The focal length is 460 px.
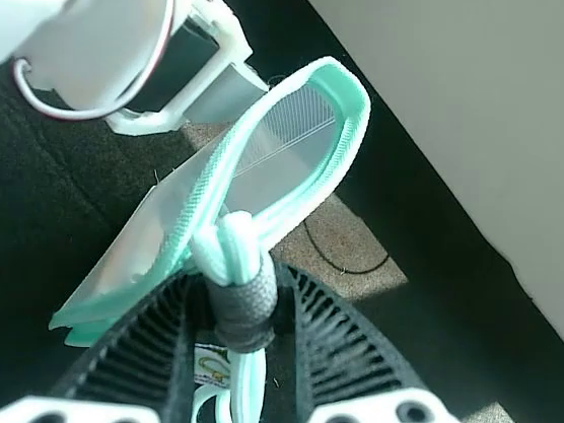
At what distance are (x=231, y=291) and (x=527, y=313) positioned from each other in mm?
455

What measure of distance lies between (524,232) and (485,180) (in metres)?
0.063

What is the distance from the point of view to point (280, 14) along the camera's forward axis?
46.6cm

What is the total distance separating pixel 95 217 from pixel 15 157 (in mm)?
70

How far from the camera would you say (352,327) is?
0.100 m

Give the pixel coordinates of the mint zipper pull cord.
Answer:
[232,243]

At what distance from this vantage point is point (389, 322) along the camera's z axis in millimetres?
409

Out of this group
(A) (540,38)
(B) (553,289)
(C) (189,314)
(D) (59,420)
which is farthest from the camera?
(B) (553,289)

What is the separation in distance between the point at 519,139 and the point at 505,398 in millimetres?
240

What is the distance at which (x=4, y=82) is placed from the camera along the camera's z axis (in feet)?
1.121

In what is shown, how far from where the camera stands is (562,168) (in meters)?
0.373

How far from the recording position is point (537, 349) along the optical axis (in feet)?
1.519

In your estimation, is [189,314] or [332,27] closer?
[189,314]

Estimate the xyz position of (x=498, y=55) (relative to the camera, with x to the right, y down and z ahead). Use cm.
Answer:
(16.9, -12.2, 35.6)

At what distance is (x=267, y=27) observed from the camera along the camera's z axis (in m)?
0.455

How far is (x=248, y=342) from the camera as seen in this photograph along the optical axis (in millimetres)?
122

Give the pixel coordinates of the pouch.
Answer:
(249, 156)

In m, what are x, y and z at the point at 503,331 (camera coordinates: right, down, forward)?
(0.218, 0.118, 0.454)

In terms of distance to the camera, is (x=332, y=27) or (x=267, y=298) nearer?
(x=267, y=298)
